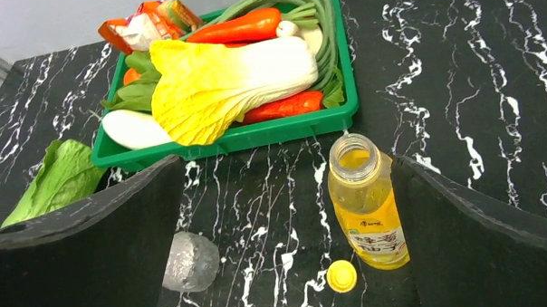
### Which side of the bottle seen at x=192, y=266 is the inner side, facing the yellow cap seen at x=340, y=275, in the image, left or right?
right

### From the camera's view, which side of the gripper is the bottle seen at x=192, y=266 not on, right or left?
right

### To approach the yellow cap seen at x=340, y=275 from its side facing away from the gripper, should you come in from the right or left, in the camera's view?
right

